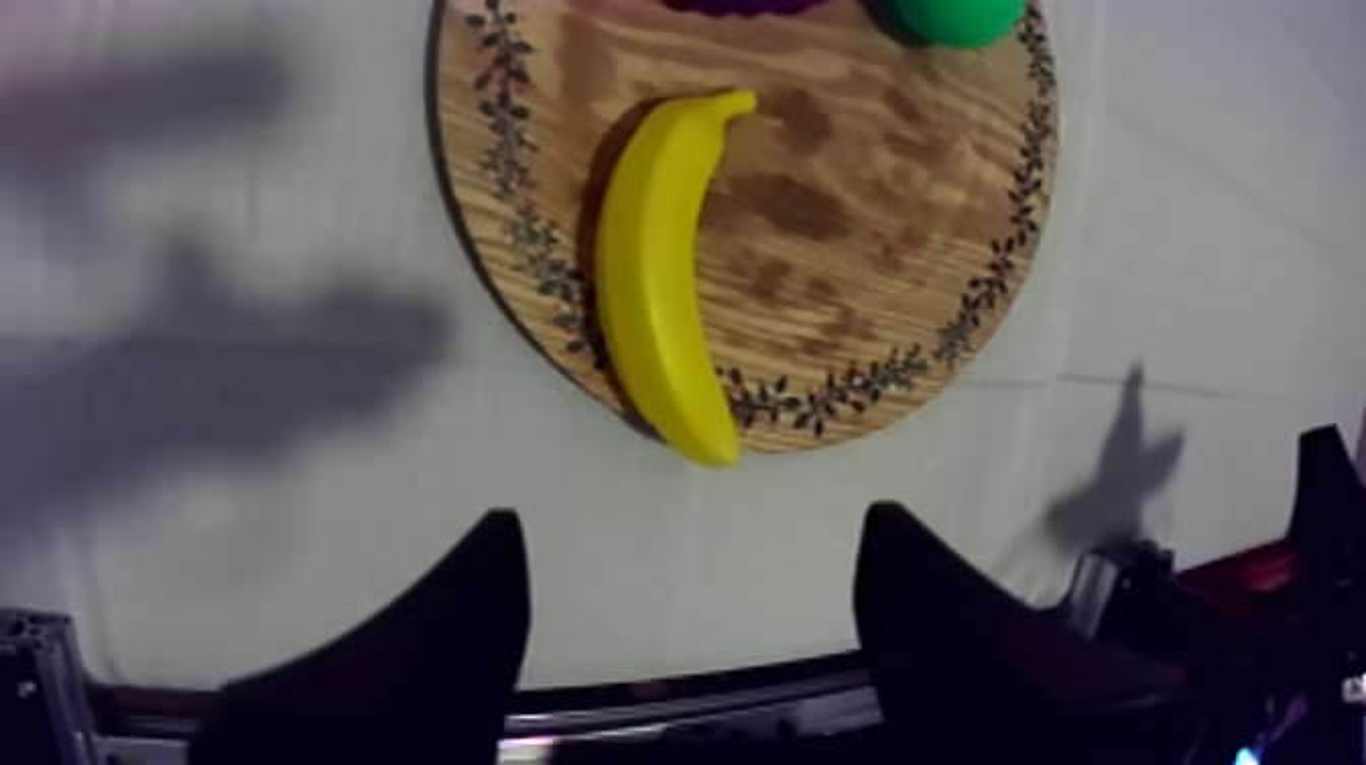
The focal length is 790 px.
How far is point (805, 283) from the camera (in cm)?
36.0
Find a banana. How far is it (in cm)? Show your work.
Location: (671, 157)
Edges: (663, 438), (679, 99)
Span in pixels = sqrt((679 - 663)^2 + (438 - 99)^2) = 339 px
True span ≈ 13.7 cm
Distance = focal length * true span / span in pixels = 790 * 13.7 / 339 = 31.9 cm
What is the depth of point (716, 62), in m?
0.33
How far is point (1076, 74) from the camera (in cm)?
42.1
